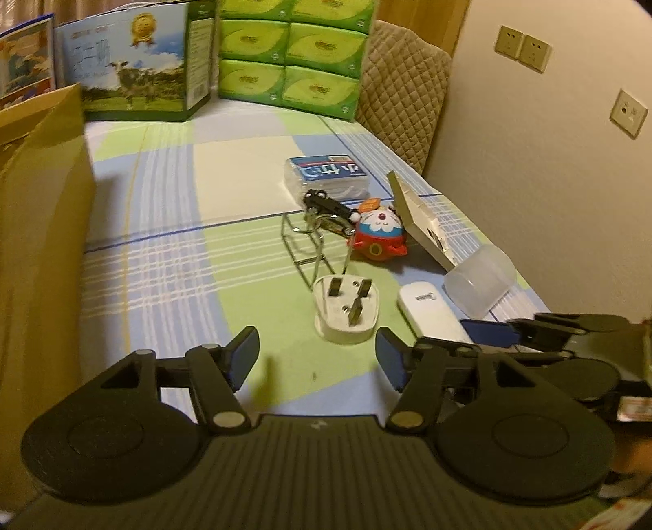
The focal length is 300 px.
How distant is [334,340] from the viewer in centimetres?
21.1

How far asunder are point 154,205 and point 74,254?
10.5cm

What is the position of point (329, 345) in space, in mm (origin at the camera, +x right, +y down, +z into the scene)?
(8, 62, 210)

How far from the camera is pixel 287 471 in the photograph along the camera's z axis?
0.046 m

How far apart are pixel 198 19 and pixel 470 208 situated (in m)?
0.868

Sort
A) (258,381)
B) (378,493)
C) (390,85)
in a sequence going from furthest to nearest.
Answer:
(390,85) → (258,381) → (378,493)

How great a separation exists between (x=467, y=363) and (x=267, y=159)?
345 millimetres

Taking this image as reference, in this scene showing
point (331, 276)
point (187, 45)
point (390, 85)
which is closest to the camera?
point (331, 276)

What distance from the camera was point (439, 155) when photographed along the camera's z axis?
917 millimetres

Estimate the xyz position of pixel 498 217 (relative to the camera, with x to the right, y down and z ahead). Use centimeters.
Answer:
(52.6, -11.9, 77.4)

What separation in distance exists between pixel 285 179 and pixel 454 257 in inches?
8.04

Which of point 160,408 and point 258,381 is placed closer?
point 160,408

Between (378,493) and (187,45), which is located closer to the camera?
(378,493)

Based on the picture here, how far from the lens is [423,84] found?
697 mm

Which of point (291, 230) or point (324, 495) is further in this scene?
point (291, 230)

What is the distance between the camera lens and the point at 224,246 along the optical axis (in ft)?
0.847

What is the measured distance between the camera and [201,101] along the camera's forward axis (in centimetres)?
46.2

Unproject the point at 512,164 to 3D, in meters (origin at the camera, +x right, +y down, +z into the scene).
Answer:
(0.534, -0.260, 0.687)

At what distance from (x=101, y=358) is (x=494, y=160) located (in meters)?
0.936

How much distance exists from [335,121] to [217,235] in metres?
0.345

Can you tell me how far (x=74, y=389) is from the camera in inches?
5.20

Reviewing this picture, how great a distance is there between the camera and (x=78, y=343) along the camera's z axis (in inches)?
6.42

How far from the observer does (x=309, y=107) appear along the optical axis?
1.631 feet
